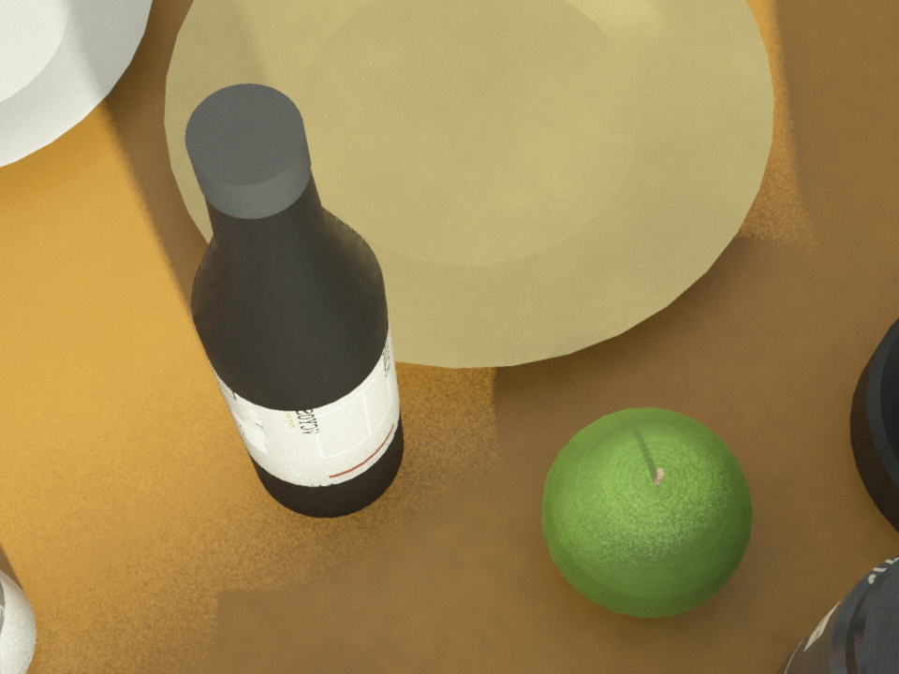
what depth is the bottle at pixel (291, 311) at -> approx. 16.4 inches
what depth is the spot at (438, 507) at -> approx. 22.3 inches
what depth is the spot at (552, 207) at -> approx. 24.2 inches
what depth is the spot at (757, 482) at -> approx. 22.4 inches
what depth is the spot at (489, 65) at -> approx. 25.4 inches
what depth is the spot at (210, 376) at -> approx. 23.2 inches
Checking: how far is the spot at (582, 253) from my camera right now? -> approx. 23.7 inches
